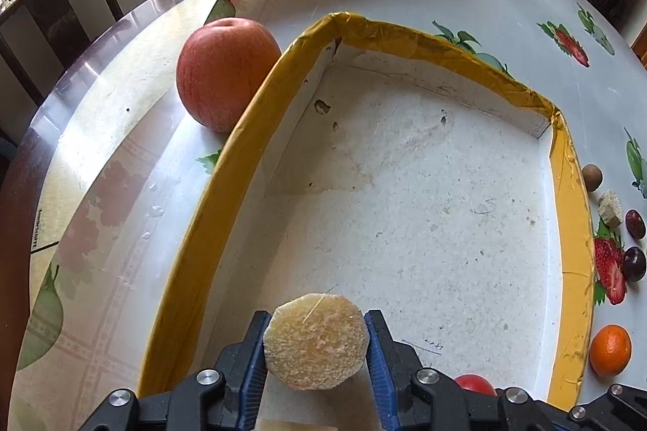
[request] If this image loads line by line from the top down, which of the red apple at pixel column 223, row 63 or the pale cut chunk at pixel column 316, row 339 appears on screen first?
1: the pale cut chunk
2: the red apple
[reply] 2
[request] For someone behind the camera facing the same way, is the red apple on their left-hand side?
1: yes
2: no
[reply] 1
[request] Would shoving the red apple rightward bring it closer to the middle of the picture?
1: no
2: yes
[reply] 2
